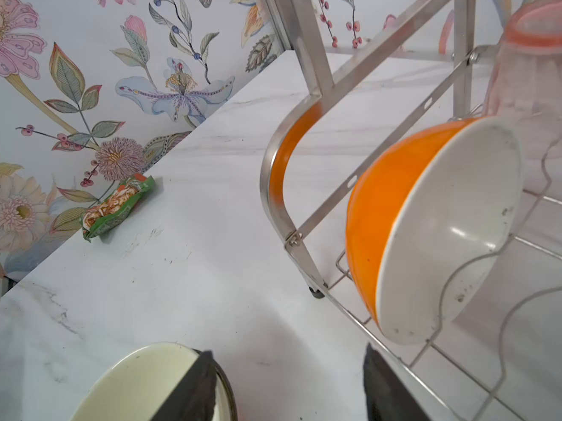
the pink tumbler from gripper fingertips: 8.5 inches
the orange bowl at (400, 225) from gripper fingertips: 2.6 inches
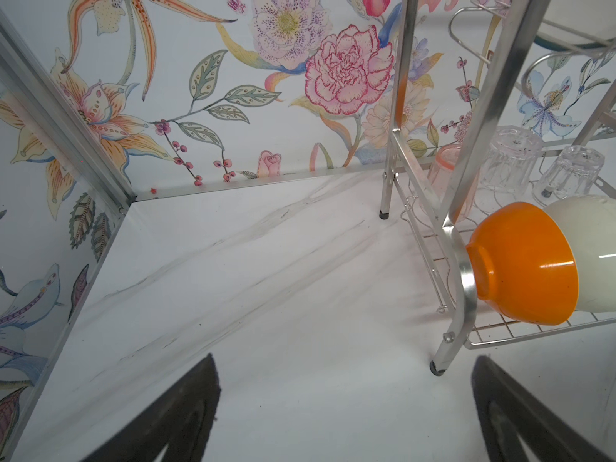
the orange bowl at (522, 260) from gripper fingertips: 8.2 inches
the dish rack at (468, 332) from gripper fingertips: 6.7 inches
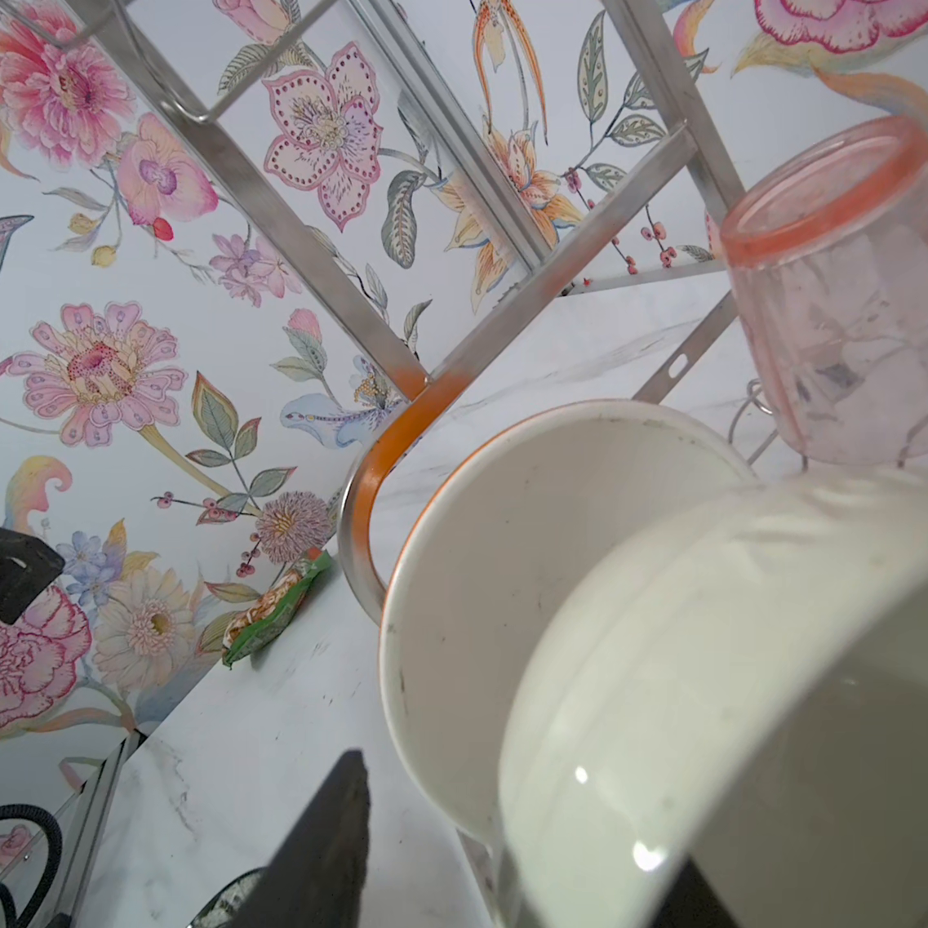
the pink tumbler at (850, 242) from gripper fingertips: 6.4 inches
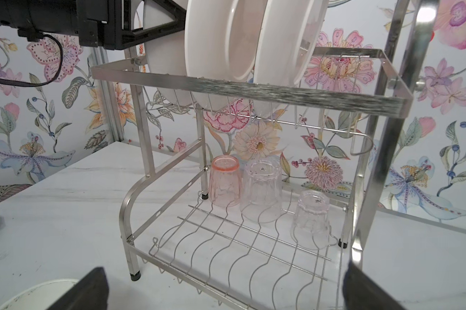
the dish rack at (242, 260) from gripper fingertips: 14.8 inches
